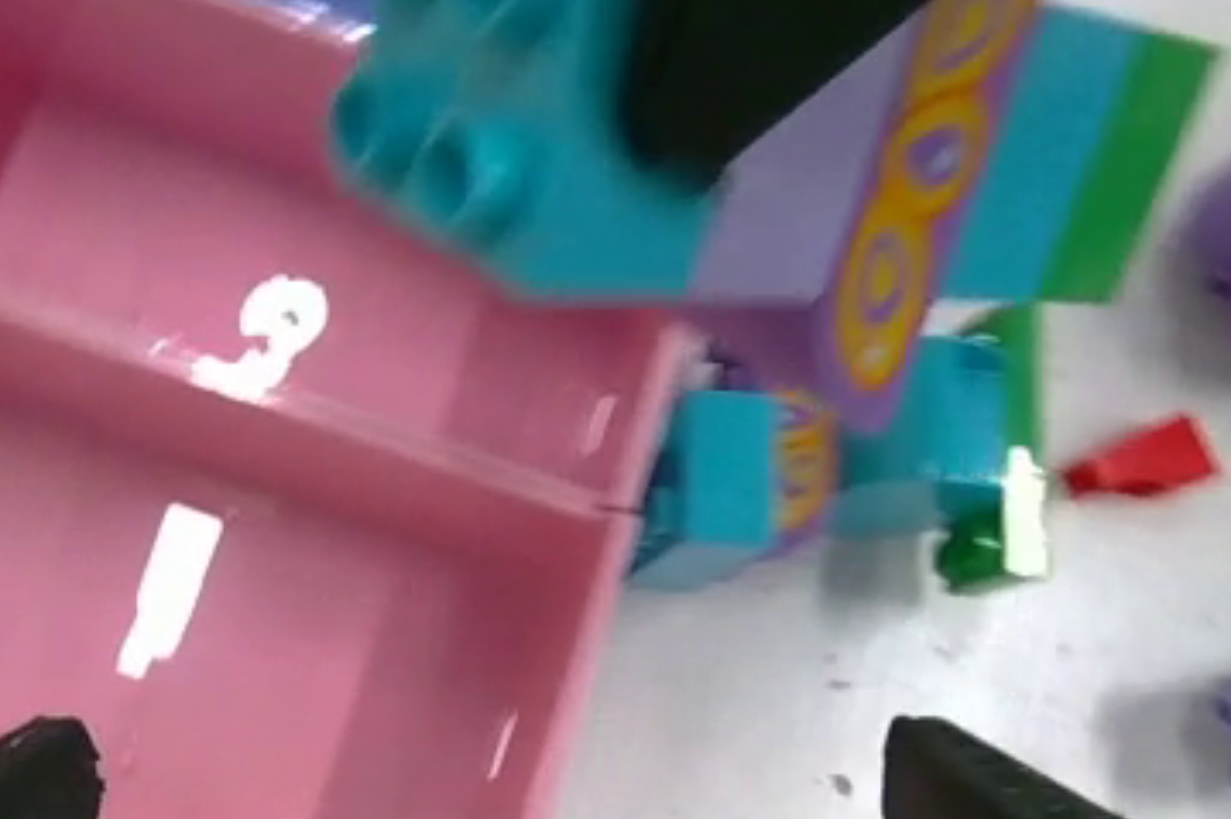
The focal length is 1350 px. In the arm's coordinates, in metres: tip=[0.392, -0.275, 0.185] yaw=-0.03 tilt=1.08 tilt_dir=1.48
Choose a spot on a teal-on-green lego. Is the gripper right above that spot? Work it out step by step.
Teal-on-green lego: at (471, 121)
Going straight down, the gripper lands at: (426, 802)
Gap right in the picture ≈ -0.004 m
Gap up in the picture ≈ 0.045 m
Picture right, in the arm's axes = (cos(yaw), sin(yaw)) = (cos(-0.03), sin(-0.03)) = (1.000, -0.030)
Picture up, in the arm's axes = (-sin(yaw), cos(yaw)) = (0.030, 1.000)
Move = gap right * picture right + gap up * picture up = -0.004 * (1.000, -0.030) + 0.045 * (0.030, 1.000) = (-0.003, 0.045) m
Goal = tip + move = (0.392, -0.275) + (-0.003, 0.045) = (0.389, -0.230) m
Length of the move = sqrt((-0.003)^2 + 0.045^2) = 0.045 m
Lined up (within 0.02 m)? 0.045 >= 0.02, so no
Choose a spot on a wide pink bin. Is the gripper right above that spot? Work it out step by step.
Wide pink bin: at (97, 426)
Going straight down, the gripper lands at: (426, 802)
Gap right in the picture ≈ -0.077 m
Gap up in the picture ≈ 0.085 m
Picture right, in the arm's axes = (cos(yaw), sin(yaw)) = (cos(-0.03), sin(-0.03)) = (1.000, -0.030)
Picture up, in the arm's axes = (-sin(yaw), cos(yaw)) = (0.030, 1.000)
Move = gap right * picture right + gap up * picture up = -0.077 * (1.000, -0.030) + 0.085 * (0.030, 1.000) = (-0.074, 0.087) m
Goal = tip + move = (0.392, -0.275) + (-0.074, 0.087) = (0.318, -0.188) m
Length of the move = sqrt((-0.074)^2 + 0.087^2) = 0.114 m
Lined up (within 0.02 m)? 0.114 >= 0.02, so no
